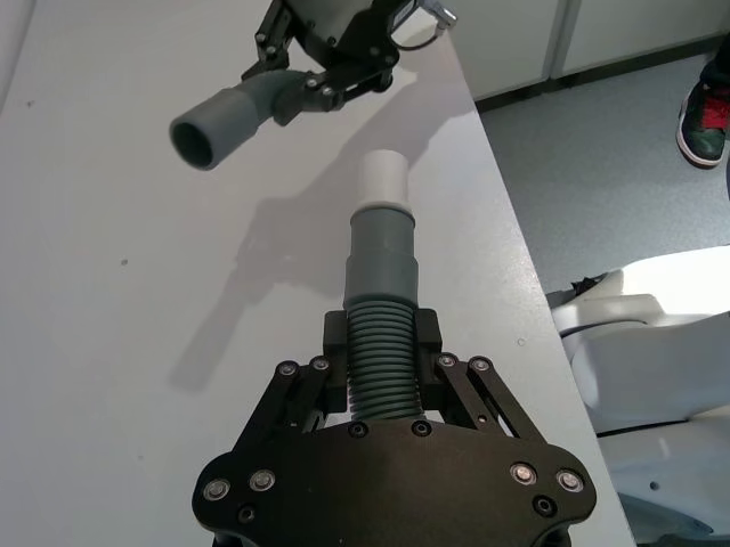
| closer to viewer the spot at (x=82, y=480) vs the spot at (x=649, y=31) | The spot at (x=82, y=480) |
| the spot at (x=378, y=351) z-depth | 0.160 m |
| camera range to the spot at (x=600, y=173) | 1.209 m |
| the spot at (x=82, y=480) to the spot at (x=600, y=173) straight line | 1.304 m |
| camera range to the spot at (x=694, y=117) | 1.207 m |
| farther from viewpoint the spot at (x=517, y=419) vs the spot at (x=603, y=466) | The spot at (x=603, y=466) |
